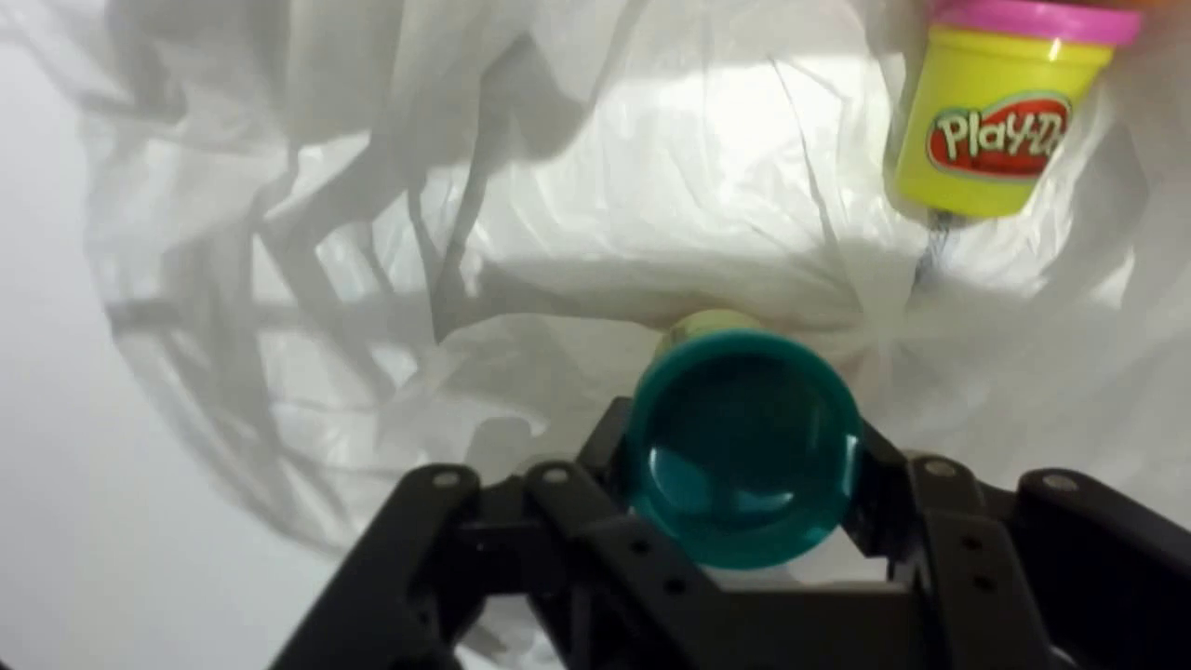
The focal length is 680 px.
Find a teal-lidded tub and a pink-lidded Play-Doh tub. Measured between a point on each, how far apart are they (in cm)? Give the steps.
Teal-lidded tub: at (745, 423), depth: about 15.2 cm
Pink-lidded Play-Doh tub: at (1000, 115), depth: about 18.1 cm
Difference in the image plane: about 10.7 cm
Depth difference = 18.1 - 15.2 = 2.9 cm
Distance = sqrt(difference in the image plane^2 + depth difference^2) = sqrt(10.7^2 + 2.9^2) = 11.1 cm
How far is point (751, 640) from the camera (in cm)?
7.5
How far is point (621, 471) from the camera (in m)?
0.12
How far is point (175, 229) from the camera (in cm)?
28.0
